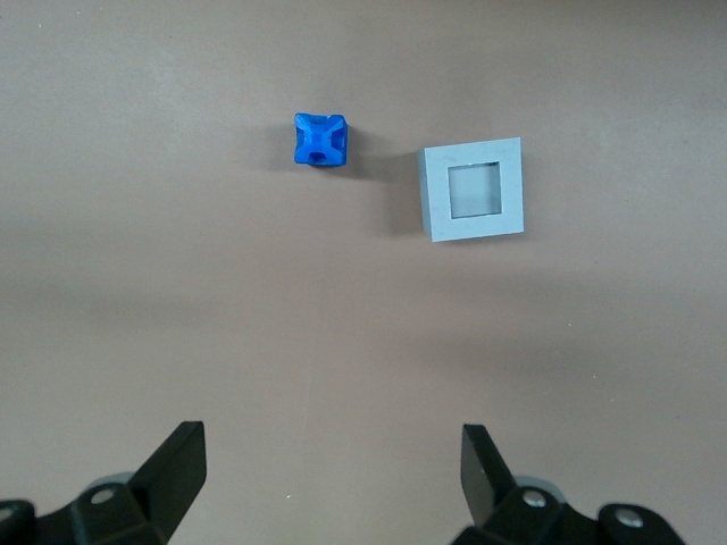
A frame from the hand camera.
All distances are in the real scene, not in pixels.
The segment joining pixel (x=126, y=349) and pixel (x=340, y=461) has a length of 30.0 cm.
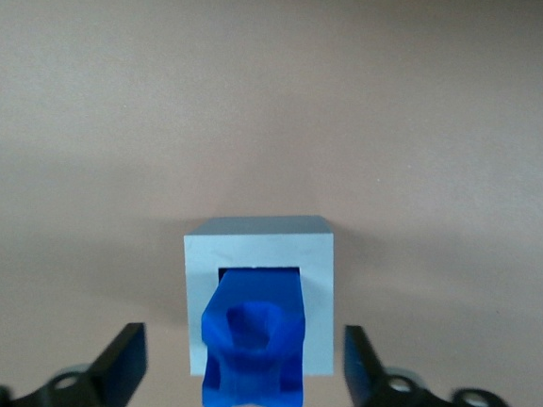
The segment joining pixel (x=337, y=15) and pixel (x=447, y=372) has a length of 30.5 cm.
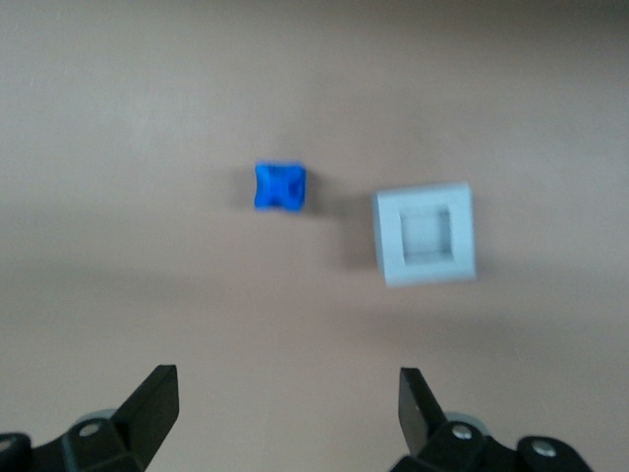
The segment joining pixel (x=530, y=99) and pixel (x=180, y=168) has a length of 40.7 cm.
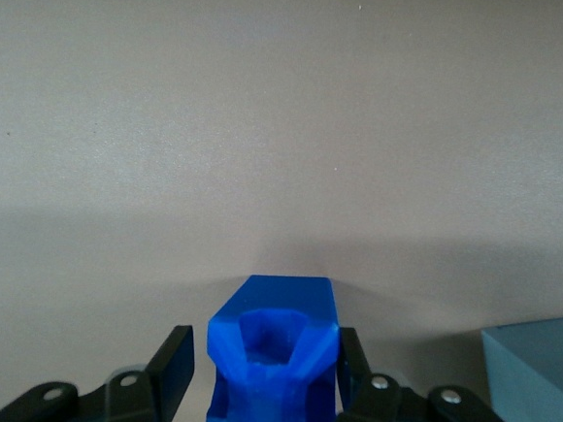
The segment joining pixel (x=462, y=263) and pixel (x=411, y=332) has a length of 4.6 cm.
